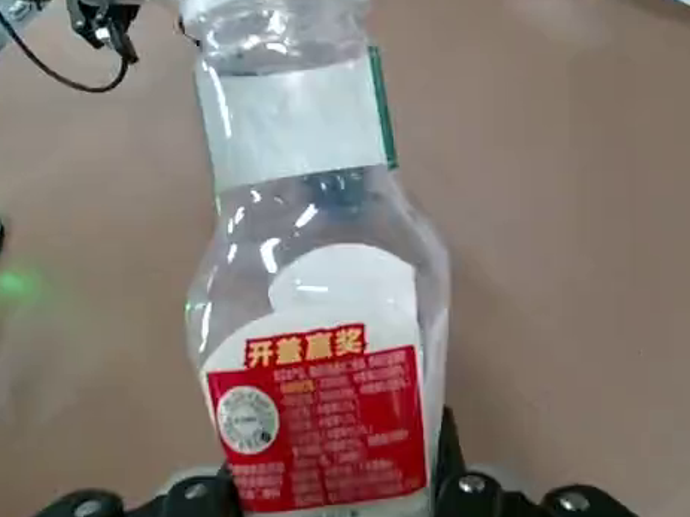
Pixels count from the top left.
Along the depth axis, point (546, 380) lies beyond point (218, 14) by 391 millimetres.
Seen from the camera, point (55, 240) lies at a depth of 987 millimetres.
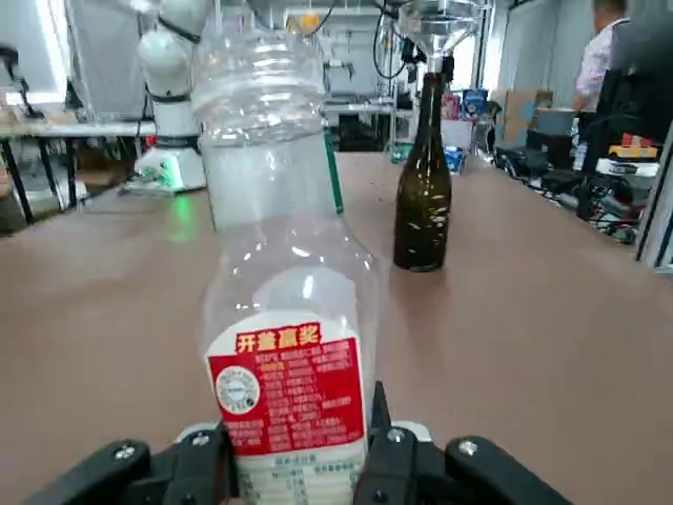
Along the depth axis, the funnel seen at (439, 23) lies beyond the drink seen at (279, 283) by 425 millimetres.
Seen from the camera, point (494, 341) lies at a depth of 477 millimetres.
